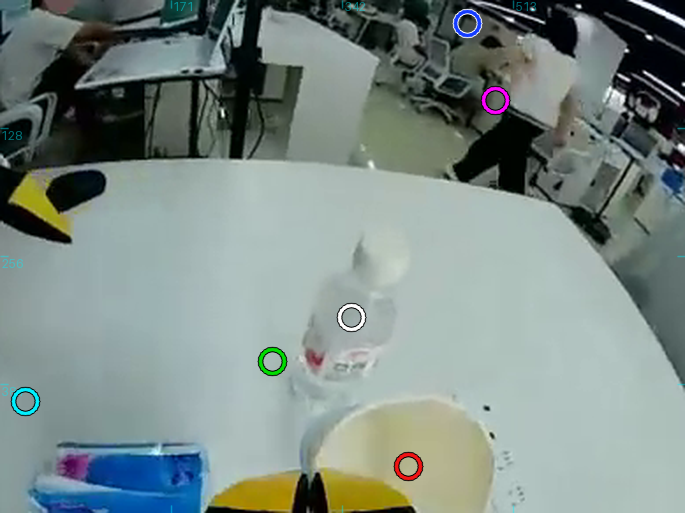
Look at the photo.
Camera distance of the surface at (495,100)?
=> Around 345.7 centimetres
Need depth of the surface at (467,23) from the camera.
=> Around 396.9 centimetres
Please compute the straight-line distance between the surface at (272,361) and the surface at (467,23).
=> Around 510.7 centimetres
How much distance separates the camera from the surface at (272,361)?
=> Around 34.8 centimetres
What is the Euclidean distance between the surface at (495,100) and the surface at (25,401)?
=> Around 415.1 centimetres
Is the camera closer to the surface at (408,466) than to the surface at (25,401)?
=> Yes
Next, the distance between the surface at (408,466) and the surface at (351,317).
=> Around 13.0 centimetres
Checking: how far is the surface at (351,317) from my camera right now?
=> Around 24.3 centimetres
